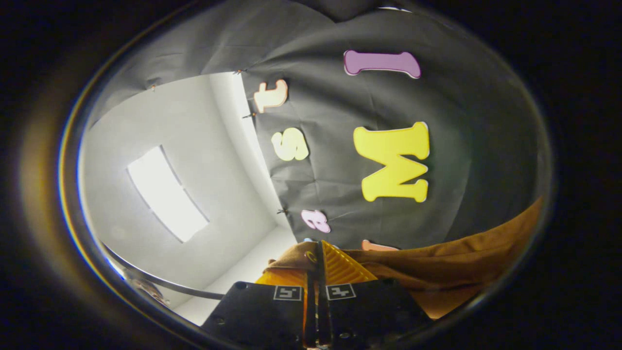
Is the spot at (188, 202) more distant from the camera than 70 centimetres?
Yes.
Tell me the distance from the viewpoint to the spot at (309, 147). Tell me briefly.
Close to 73.0 centimetres.
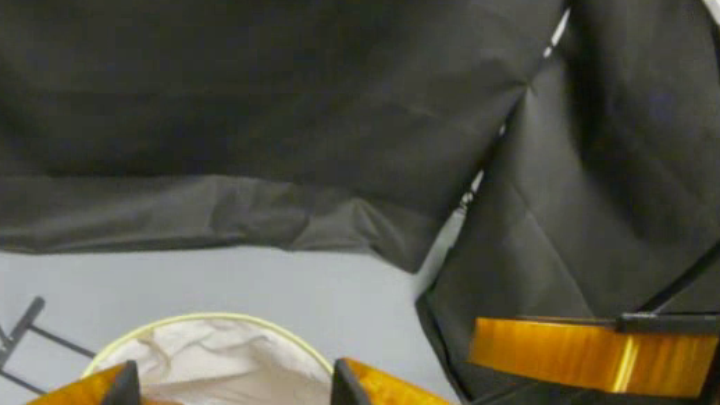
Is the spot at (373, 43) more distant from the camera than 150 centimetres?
No.
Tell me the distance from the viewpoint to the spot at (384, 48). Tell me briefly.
Close to 87.0 centimetres.
